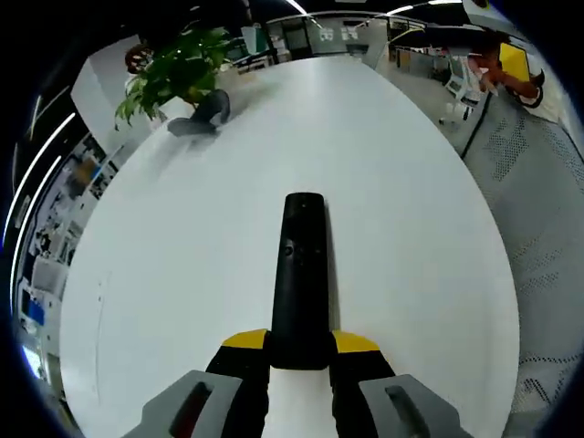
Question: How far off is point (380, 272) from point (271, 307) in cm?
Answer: The distance is about 9.2 cm.

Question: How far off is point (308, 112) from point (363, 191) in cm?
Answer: The distance is about 23.0 cm.

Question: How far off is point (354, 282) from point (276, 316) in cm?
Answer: The distance is about 6.7 cm.

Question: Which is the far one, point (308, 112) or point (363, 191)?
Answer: That would be point (308, 112).

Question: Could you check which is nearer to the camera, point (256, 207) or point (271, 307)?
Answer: Going with point (271, 307).

